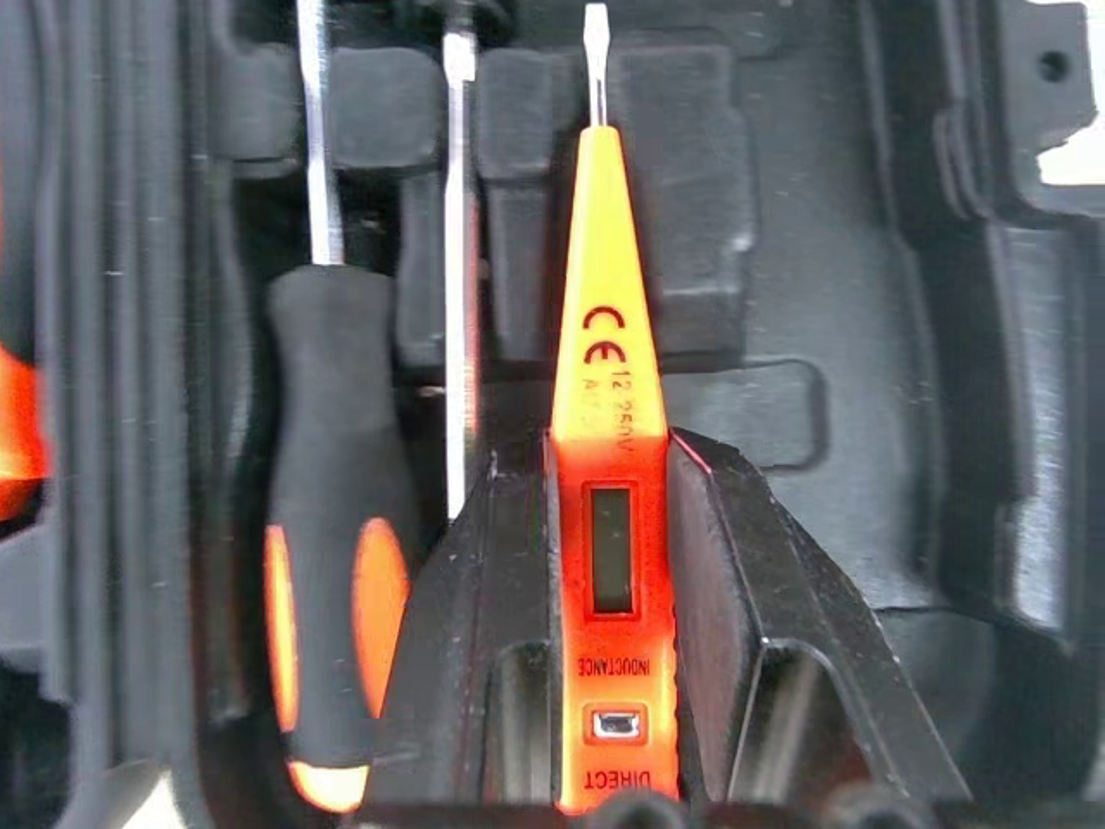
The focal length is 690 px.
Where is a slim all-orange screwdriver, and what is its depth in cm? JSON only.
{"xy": [594, 415], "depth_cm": 9.5}
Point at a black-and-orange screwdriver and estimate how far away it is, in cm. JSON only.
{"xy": [327, 553], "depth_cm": 10.0}
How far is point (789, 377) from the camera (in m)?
0.121
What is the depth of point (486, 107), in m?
0.105
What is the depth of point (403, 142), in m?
0.105
